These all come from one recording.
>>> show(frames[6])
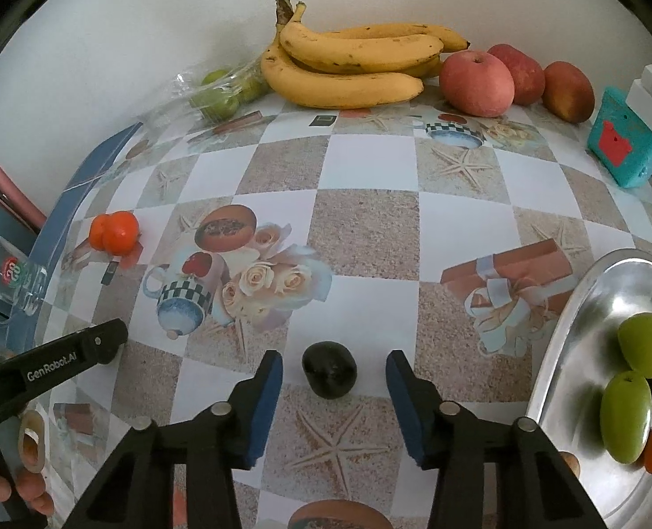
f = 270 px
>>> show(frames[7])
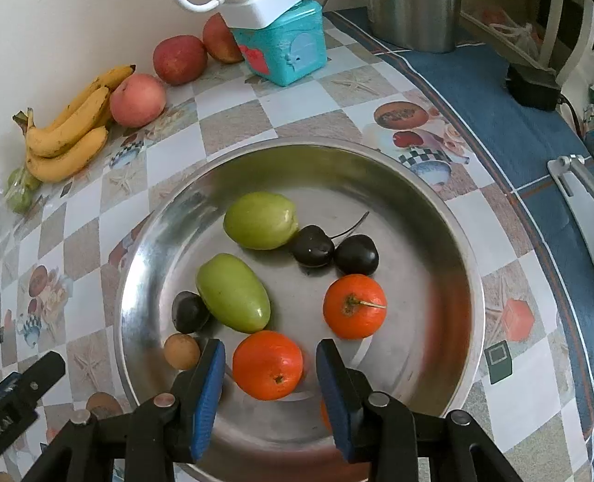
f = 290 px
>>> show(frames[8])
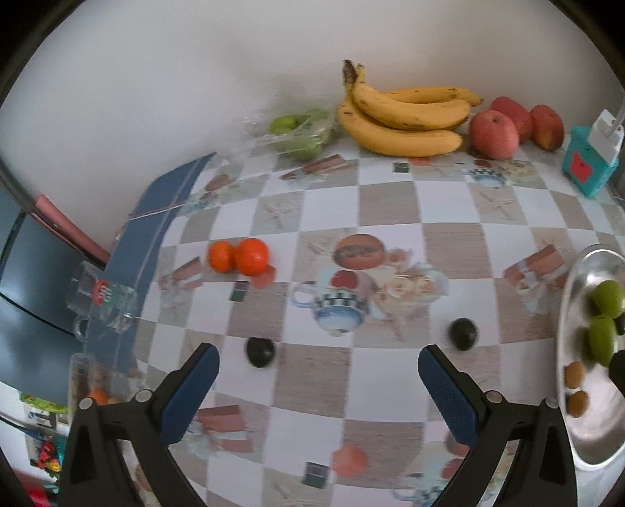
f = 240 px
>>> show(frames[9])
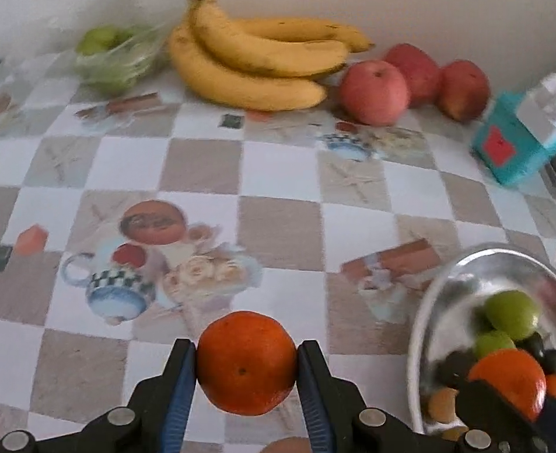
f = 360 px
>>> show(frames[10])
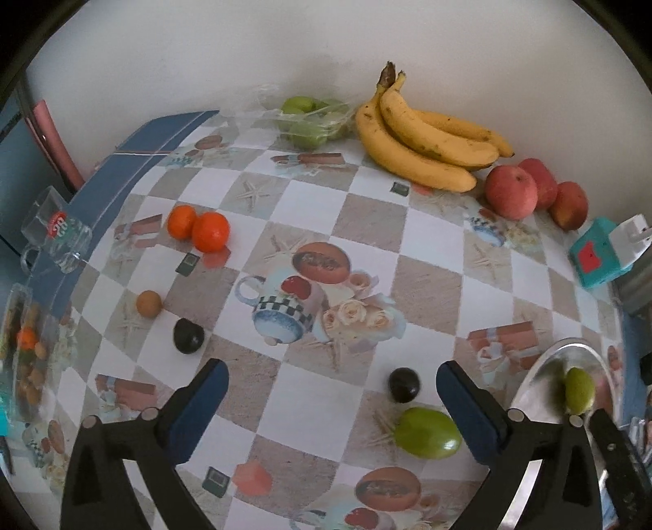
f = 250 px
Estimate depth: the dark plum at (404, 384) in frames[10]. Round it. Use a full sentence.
The z-distance from the camera to the dark plum at (404, 384) in frames[10] is 16 centimeters.
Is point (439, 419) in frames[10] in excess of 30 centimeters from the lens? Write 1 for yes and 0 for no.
0
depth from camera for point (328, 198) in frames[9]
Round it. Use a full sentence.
From where the picture was taken, point (328, 198) in frames[9] is about 30 centimeters away.
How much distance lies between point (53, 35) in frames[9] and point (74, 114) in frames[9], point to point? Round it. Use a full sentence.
In the real scene, point (53, 35) in frames[9] and point (74, 114) in frames[9] are separated by 16 centimeters, point to point.
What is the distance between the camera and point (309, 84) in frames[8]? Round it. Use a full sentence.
Along the camera's viewing axis, point (309, 84) in frames[8] is 31 centimeters out.
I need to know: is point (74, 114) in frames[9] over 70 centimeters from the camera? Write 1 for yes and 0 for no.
0
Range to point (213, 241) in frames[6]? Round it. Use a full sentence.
The distance from the camera to point (213, 241) in frames[6] comes out to 18 centimeters.
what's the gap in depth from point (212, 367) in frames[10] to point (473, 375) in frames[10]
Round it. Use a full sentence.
Seen from the camera, point (473, 375) in frames[10] lies further off than point (212, 367) in frames[10] by about 9 centimeters.
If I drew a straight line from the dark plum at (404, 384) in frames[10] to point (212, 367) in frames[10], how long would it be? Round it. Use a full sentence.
Measured point to point, the dark plum at (404, 384) in frames[10] and point (212, 367) in frames[10] are 12 centimeters apart.
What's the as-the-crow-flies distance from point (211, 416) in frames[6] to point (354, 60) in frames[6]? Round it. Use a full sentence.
The estimated distance from point (354, 60) in frames[6] to point (211, 416) in frames[6] is 26 centimeters.
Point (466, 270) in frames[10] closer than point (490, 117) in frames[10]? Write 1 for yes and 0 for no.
1
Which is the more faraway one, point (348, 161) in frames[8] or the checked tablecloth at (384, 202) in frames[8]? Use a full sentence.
Ranking point (348, 161) in frames[8] and the checked tablecloth at (384, 202) in frames[8] by depth, the farther comes out as point (348, 161) in frames[8].
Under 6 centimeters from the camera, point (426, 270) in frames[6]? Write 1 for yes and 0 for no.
0
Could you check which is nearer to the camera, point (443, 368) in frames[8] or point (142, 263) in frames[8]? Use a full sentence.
Looking at point (443, 368) in frames[8] and point (142, 263) in frames[8], what sits nearer the lens is point (443, 368) in frames[8].
